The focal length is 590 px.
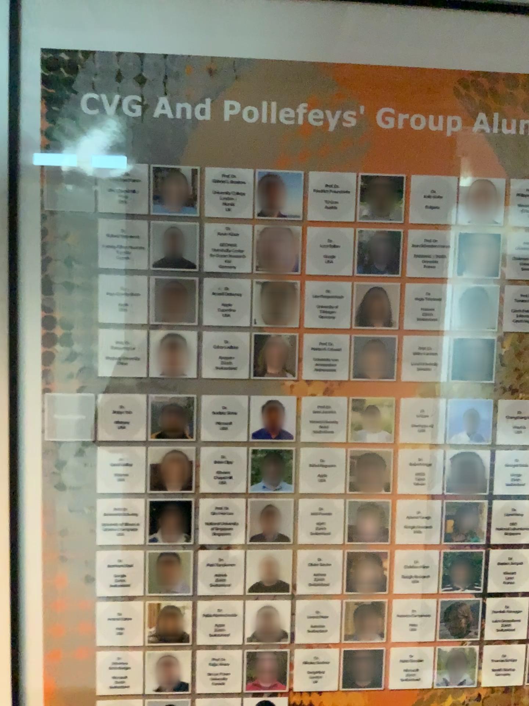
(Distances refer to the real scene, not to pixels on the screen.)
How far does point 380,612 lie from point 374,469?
230mm

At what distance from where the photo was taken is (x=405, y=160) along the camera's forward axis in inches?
34.7

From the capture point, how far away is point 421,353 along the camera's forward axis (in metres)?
0.91

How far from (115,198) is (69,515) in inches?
18.8

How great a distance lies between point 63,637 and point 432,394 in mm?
676

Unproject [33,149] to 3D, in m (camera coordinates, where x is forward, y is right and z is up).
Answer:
(0.85, -0.33, 0.28)

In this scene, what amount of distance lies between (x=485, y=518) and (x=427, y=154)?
57cm

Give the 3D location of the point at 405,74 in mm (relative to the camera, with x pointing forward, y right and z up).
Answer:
(875, 210, 401)

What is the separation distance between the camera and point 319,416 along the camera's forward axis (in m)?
0.90

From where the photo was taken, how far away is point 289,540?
913 millimetres

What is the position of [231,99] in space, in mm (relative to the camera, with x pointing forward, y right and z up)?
(858, -46, 357)

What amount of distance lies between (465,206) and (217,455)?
1.74 ft

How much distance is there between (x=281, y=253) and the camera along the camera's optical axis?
880mm

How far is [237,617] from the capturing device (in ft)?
3.01

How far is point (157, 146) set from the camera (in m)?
0.86

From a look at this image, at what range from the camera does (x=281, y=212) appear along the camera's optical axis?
0.88 metres

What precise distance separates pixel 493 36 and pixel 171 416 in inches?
29.2

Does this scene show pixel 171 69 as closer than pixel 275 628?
Yes

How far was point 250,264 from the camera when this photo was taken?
0.88 meters

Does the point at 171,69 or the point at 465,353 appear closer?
the point at 171,69
